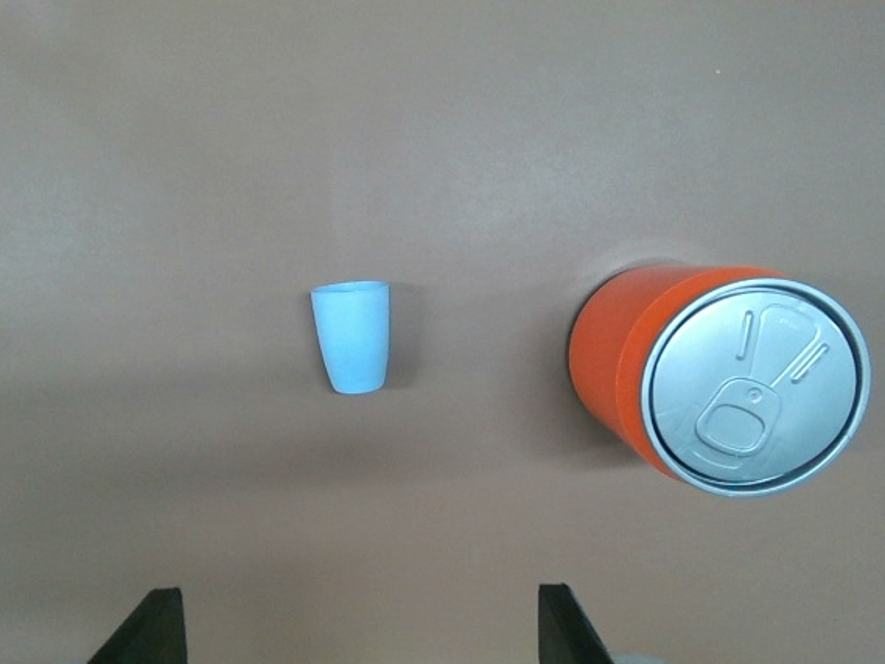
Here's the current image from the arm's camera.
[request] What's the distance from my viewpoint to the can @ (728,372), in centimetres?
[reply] around 43.4 cm
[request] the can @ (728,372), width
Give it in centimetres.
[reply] around 16.5 cm
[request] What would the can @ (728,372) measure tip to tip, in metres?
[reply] around 0.243 m
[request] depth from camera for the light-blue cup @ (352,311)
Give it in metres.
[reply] around 0.567 m
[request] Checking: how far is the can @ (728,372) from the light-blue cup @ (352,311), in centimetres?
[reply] around 31.9 cm
